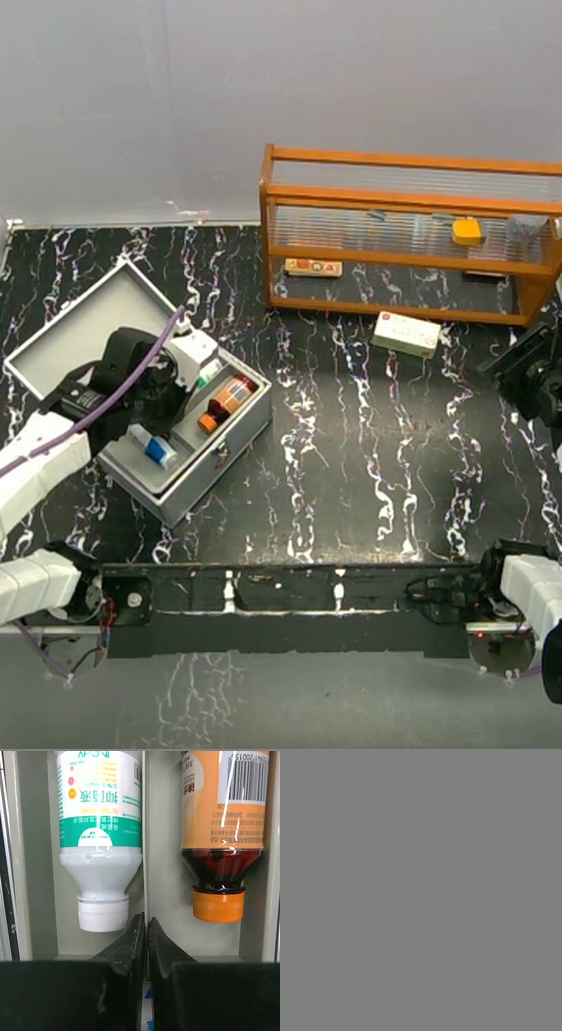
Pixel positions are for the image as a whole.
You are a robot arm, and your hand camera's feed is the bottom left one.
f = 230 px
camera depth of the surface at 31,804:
13.1 centimeters
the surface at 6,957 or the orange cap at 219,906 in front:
The orange cap at 219,906
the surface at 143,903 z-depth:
16.3 centimeters
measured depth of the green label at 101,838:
11.6 centimeters
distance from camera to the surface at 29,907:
13.2 centimeters
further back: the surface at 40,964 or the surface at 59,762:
The surface at 59,762
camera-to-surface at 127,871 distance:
12.7 centimeters
